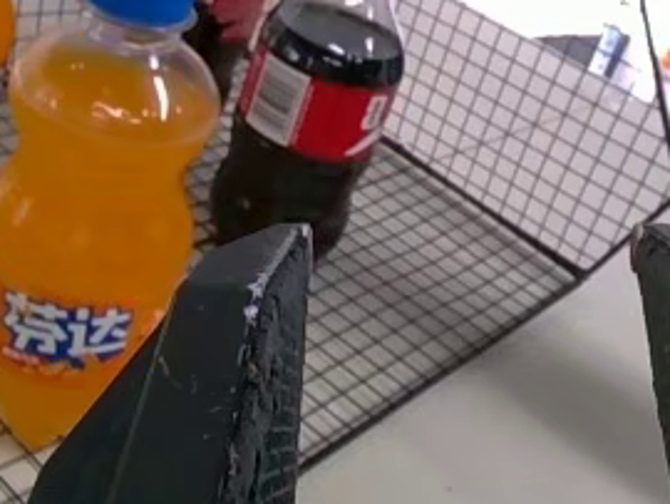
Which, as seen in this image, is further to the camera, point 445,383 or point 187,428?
point 445,383

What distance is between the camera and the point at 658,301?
9.8 cm

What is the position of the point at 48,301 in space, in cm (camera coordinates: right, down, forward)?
(-8.1, 1.4, 28.5)

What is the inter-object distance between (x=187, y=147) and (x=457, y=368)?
0.592ft

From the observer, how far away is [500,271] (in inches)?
18.83

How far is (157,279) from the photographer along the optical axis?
29.0 cm

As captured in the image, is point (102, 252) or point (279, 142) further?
point (279, 142)

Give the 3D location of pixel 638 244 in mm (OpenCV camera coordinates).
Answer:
(33, -1, 106)

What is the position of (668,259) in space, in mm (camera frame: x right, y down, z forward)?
(32, 1, 94)

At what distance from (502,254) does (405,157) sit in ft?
0.28

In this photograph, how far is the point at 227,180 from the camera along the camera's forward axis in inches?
16.24

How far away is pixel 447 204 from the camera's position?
51.4 centimetres

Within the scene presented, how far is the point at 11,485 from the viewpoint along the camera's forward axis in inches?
11.92

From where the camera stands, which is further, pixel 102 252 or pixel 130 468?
pixel 102 252

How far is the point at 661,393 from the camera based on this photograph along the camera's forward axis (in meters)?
0.10

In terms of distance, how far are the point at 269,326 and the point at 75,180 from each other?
0.663 ft

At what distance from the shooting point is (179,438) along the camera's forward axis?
66 mm

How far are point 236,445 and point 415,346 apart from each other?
0.35 m

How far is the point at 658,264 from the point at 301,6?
11.54 inches

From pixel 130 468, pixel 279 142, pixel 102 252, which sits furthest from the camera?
pixel 279 142

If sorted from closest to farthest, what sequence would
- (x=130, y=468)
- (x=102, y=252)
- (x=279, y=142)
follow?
(x=130, y=468) → (x=102, y=252) → (x=279, y=142)

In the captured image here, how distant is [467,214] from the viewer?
51.4 cm

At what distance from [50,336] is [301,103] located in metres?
0.14
